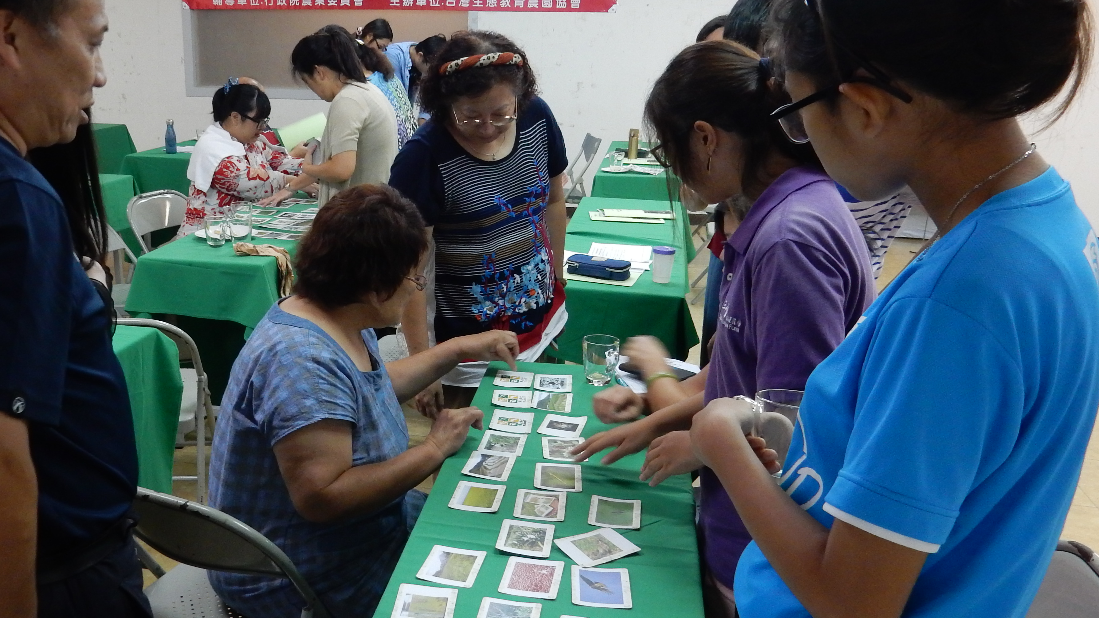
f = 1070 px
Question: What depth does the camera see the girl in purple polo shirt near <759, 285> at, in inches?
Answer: 49.7 in

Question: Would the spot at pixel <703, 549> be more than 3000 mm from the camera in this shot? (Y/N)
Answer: N

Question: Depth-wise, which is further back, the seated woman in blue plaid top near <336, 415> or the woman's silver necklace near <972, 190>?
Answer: the seated woman in blue plaid top

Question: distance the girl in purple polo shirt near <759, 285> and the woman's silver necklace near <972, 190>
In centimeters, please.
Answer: 41.1 cm

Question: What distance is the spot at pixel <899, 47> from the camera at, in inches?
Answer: 32.7 in

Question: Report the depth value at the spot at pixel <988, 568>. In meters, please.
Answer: 0.857 m

